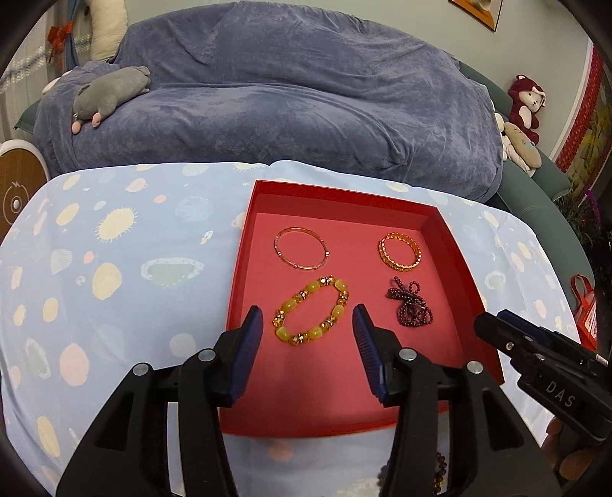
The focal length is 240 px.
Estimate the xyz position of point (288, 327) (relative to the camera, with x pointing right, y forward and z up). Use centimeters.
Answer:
(-1.6, 20.3, -7.0)

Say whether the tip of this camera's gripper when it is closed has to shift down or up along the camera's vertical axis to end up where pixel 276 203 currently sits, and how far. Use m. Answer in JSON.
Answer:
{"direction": "up", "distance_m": 0.089}

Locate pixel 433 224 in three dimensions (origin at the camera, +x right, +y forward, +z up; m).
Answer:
(0.174, 0.287, 0.033)

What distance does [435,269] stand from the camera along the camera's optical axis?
0.275m

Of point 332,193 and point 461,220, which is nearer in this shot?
point 332,193

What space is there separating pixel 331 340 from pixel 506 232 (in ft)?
1.575

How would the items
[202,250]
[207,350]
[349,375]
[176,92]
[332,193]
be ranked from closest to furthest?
[207,350], [349,375], [202,250], [332,193], [176,92]

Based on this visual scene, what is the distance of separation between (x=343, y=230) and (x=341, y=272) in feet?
0.206

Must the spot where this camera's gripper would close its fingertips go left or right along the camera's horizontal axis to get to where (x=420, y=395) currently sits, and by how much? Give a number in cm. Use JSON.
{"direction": "right", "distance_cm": 3.5}

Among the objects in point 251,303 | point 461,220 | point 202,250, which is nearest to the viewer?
point 251,303

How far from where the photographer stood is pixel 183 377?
0.062m

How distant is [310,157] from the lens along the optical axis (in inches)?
29.51

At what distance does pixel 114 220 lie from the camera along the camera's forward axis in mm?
242

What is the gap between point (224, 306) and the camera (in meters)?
0.205

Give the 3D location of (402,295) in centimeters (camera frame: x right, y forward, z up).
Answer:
(10.5, 23.7, -5.0)

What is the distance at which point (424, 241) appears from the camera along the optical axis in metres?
0.304

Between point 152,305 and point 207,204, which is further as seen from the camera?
point 207,204

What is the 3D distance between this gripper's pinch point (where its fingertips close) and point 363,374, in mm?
106

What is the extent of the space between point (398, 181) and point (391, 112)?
0.347m

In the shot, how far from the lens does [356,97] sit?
920 millimetres

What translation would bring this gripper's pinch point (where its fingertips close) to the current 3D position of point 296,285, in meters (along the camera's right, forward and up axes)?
(-0.010, 0.101, -0.001)

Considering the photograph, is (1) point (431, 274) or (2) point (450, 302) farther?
(1) point (431, 274)

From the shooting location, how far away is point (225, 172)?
1.093ft

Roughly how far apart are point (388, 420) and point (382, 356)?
13.8cm

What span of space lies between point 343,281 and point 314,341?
0.226 feet

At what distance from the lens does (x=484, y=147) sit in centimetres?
85.6

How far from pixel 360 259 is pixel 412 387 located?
0.212m
